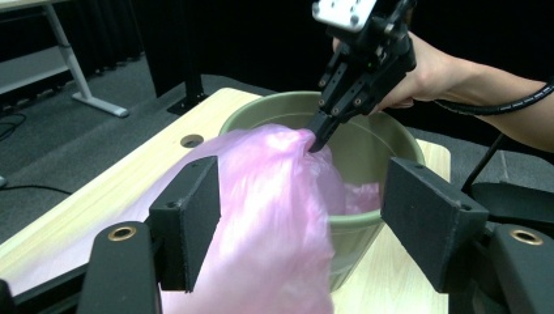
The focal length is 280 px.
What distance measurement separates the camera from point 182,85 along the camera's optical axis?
2196 mm

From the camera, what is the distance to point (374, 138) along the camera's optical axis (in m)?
0.36

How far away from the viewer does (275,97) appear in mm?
375

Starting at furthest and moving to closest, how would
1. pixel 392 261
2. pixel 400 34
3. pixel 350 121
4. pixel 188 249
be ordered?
pixel 392 261, pixel 350 121, pixel 400 34, pixel 188 249

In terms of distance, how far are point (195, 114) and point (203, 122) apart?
0.04 metres

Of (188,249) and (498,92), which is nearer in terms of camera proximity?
(188,249)

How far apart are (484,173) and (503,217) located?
1.28 m

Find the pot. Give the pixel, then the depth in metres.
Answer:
(365, 140), 0.368 metres

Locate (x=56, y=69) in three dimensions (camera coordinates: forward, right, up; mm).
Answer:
(1825, -1430, 565)

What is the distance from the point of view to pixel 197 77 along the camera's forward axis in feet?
6.02

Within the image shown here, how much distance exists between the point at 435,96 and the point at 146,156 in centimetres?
51.5

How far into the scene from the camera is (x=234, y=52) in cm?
181.1

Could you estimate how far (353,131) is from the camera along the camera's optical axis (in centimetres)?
37.6

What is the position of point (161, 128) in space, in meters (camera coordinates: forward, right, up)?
(1.770, -0.724, 0.177)

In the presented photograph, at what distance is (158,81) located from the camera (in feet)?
5.60

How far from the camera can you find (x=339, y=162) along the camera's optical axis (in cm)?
39.7

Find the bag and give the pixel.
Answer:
(261, 190)

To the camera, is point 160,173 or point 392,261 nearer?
point 392,261

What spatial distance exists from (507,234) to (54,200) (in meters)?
1.68
